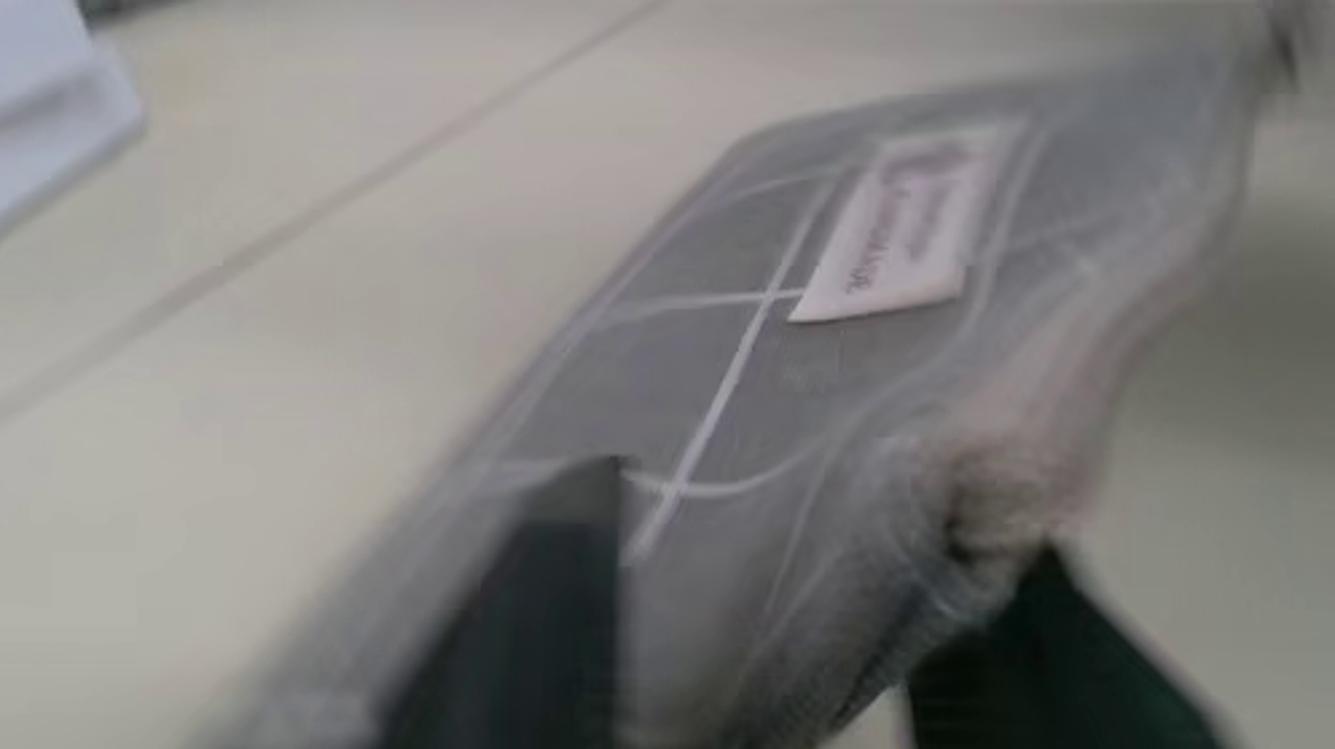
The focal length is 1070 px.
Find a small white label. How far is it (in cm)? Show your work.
Pixel: (901, 245)
Opposite edges: (849, 197), (971, 255)
Span in the image = √((971 - 849)² + (255 - 197)²) = 135 px
Physical span ≈ 2.0 cm
Depth = focal length × physical span / span in the image = 1070 × 2.0 / 135 = 15.9 cm
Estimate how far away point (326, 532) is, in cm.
16.8
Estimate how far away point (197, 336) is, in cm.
22.9
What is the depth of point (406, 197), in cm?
27.5
